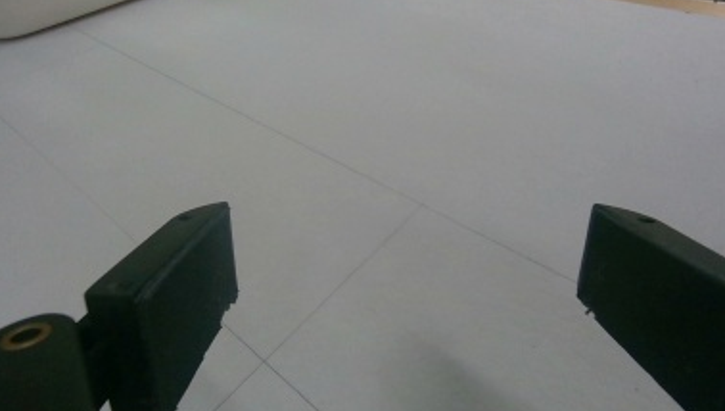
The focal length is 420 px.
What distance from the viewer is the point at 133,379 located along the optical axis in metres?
0.066

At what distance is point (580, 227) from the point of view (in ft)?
0.574

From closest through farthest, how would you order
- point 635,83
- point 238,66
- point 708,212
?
point 708,212 → point 635,83 → point 238,66

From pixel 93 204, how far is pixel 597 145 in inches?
9.89

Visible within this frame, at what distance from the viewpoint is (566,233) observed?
17.3 centimetres

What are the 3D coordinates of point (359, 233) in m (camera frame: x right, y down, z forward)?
(-0.001, 0.012, 0.177)

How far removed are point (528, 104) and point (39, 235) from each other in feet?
0.842

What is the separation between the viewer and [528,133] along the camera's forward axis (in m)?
0.222

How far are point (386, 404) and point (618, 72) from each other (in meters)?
0.254

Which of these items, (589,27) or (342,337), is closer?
(342,337)

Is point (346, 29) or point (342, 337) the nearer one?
point (342, 337)

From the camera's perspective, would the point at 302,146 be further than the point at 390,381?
Yes

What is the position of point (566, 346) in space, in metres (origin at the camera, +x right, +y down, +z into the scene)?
(0.069, 0.047, 0.138)

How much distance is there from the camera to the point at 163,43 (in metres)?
0.321

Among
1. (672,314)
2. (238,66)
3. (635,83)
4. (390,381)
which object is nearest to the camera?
(672,314)

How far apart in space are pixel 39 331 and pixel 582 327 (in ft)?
0.492

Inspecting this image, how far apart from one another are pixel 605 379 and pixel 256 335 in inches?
4.54

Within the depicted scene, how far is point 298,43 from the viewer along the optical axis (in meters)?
0.313

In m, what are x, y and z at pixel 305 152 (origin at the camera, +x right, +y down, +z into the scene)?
(-0.029, -0.028, 0.218)

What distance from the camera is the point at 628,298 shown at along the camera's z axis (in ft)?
0.261

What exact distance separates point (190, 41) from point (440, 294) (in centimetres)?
28.4

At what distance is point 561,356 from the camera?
13.6 centimetres

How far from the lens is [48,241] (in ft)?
0.594
